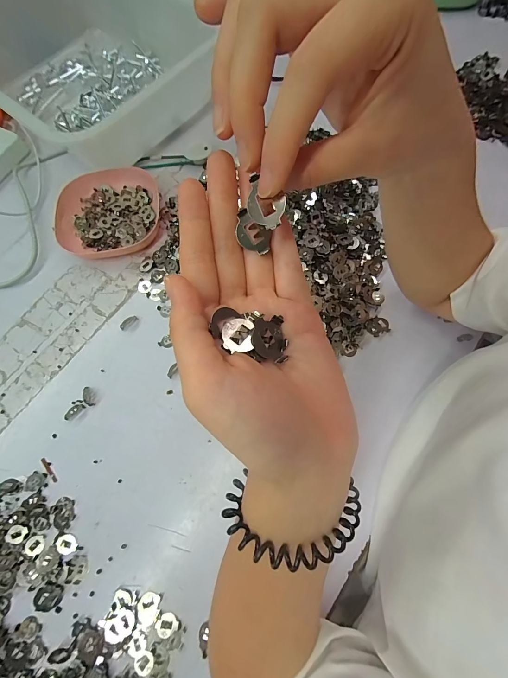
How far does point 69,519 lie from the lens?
0.30 metres

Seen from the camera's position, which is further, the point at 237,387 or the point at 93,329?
the point at 93,329

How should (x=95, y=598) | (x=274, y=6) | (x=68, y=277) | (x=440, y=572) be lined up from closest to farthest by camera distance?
(x=274, y=6)
(x=440, y=572)
(x=95, y=598)
(x=68, y=277)

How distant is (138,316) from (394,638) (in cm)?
36.4

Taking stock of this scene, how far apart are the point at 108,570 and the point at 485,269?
16.80 inches

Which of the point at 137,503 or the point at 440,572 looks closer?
the point at 440,572

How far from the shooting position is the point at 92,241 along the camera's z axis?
41.1 centimetres

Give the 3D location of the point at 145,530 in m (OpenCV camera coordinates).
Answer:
(-0.105, 0.186, 0.296)

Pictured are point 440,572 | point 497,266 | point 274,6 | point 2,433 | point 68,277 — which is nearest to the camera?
point 274,6

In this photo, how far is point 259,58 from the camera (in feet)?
0.34

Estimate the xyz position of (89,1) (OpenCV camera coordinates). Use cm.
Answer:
(-28.2, -57.8, 52.3)

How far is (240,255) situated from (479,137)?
51.6 centimetres

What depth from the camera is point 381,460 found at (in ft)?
1.02

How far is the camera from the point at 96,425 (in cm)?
33.4

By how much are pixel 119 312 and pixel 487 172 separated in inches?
23.07

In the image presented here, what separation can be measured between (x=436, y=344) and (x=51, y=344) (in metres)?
0.45

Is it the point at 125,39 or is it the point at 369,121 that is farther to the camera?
the point at 125,39

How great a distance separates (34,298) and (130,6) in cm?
49.8

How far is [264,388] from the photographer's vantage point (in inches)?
4.49

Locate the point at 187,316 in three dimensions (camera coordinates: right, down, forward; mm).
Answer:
(-26, -9, 120)

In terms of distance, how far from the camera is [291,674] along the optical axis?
17.8 centimetres

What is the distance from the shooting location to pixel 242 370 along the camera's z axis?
116mm

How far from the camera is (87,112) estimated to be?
46.6 cm
